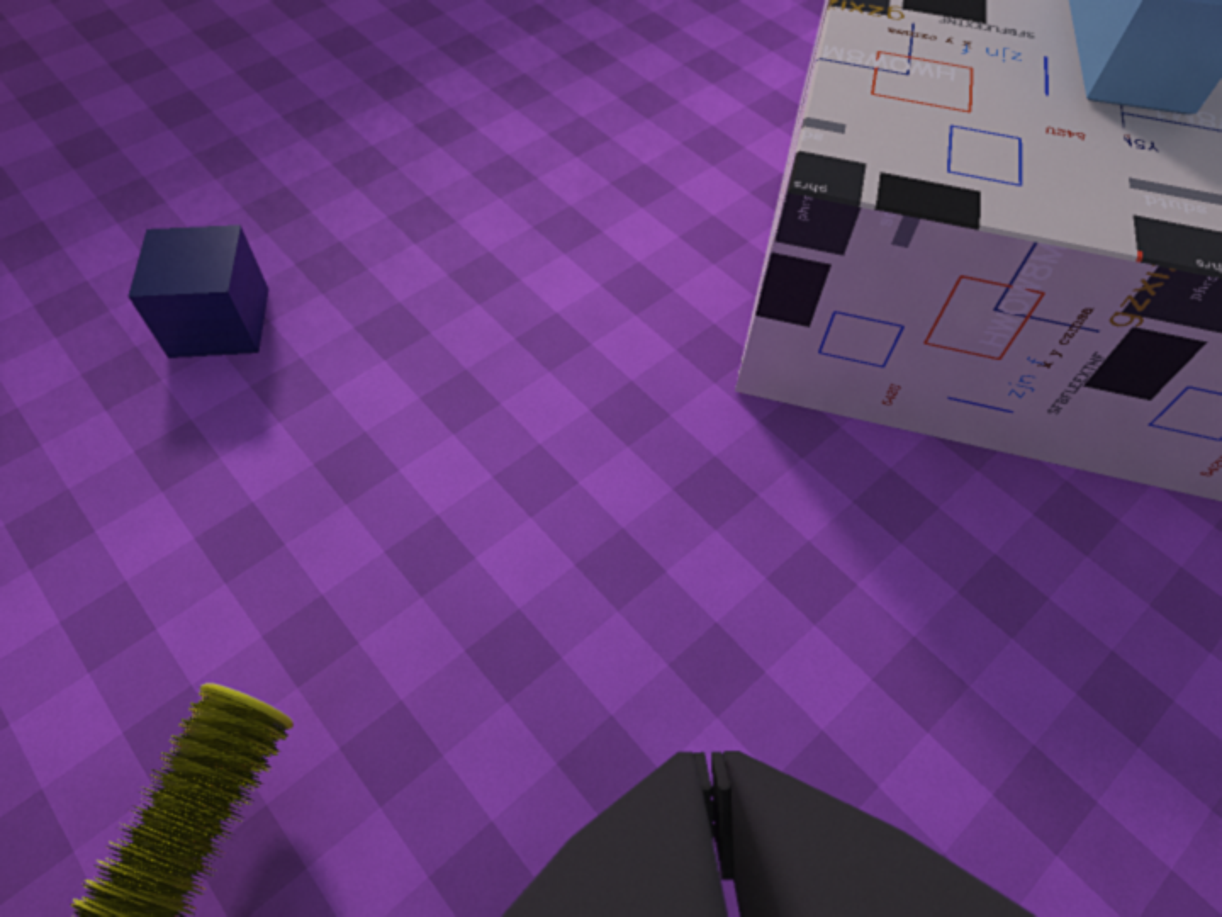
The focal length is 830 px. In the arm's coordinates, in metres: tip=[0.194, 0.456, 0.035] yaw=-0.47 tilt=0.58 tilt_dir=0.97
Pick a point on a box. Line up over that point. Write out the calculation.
Box: pixel (997, 247)
Going straight down, the gripper lands at: (693, 817)
Error right in the picture ≈ 0.062 m
Error up in the picture ≈ 0.102 m
Picture right, in the arm's axes = (cos(yaw), sin(yaw)) = (cos(-0.47), sin(-0.47)) = (0.892, -0.453)
Picture up, in the arm's axes = (-sin(yaw), cos(yaw)) = (0.453, 0.892)
Move = error right × picture right + error up × picture up = 0.062 × (0.892, -0.453) + 0.102 × (0.453, 0.892) = (0.102, 0.063) m
New position = tip + move = (0.194, 0.456) + (0.102, 0.063) = (0.296, 0.519) m
Distance to move = √(0.102² + 0.063²) = 0.120 m
Lined up before moving (within 0.02 m)? 0.120 ≥ 0.02, so no
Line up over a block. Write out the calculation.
Block: pixel (201, 291)
Going straight down, the gripper lands at: (693, 817)
Error right in the picture ≈ -0.126 m
Error up in the picture ≈ 0.125 m
Picture right, in the arm's axes = (cos(yaw), sin(yaw)) = (cos(-0.47), sin(-0.47)) = (0.892, -0.453)
Picture up, in the arm's axes = (-sin(yaw), cos(yaw)) = (0.453, 0.892)
Move = error right × picture right + error up × picture up = -0.126 × (0.892, -0.453) + 0.125 × (0.453, 0.892) = (-0.056, 0.169) m
New position = tip + move = (0.194, 0.456) + (-0.056, 0.169) = (0.138, 0.625) m
Distance to move = √((-0.056)² + 0.169²) = 0.178 m
Lined up before moving (within 0.02 m)? 0.178 ≥ 0.02, so no
